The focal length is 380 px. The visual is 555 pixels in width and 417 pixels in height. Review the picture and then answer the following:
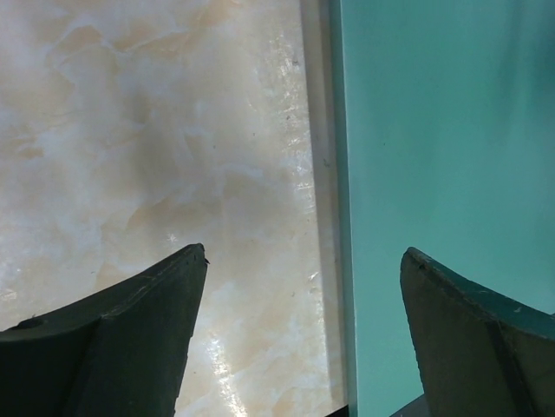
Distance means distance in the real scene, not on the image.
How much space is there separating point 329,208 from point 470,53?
0.366 ft

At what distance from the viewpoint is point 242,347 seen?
8.23 inches

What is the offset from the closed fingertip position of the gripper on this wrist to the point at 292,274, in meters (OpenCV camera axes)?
(0.000, 0.016, 0.055)

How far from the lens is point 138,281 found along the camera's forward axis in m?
0.106

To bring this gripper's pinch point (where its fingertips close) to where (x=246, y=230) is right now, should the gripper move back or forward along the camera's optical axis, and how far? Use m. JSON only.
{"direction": "forward", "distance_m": 0.036}

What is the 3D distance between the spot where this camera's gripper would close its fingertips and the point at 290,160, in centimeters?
5.3

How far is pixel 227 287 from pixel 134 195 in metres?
0.065

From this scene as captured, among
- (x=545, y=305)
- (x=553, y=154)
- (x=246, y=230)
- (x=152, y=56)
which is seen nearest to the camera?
(x=152, y=56)

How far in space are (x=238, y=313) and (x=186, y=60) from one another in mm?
126

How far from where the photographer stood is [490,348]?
0.243ft

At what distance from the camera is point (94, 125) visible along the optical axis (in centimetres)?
14.7

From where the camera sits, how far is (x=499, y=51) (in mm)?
199

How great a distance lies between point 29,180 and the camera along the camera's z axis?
0.146m

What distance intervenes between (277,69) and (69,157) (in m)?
0.091

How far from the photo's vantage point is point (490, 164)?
8.90 inches

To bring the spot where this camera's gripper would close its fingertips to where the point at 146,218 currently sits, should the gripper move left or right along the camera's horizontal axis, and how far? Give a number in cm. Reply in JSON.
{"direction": "left", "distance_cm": 6.6}

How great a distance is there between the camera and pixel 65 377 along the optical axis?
6.5 centimetres

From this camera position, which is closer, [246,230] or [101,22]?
[101,22]

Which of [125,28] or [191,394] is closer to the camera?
[125,28]

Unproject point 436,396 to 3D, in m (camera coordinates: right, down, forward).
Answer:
(0.046, 0.054, 0.105)

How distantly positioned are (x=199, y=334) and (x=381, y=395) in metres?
0.147

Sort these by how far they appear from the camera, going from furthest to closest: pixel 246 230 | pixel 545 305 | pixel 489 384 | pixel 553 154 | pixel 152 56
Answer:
pixel 545 305 > pixel 553 154 > pixel 246 230 > pixel 152 56 > pixel 489 384

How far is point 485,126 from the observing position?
213 millimetres

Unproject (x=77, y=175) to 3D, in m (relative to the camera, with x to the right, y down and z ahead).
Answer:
(-0.078, -0.013, 0.151)

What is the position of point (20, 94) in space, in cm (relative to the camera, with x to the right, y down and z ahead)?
(-9.0, -4.0, 13.6)

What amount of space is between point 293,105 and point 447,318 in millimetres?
113

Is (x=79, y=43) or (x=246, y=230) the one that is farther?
(x=246, y=230)
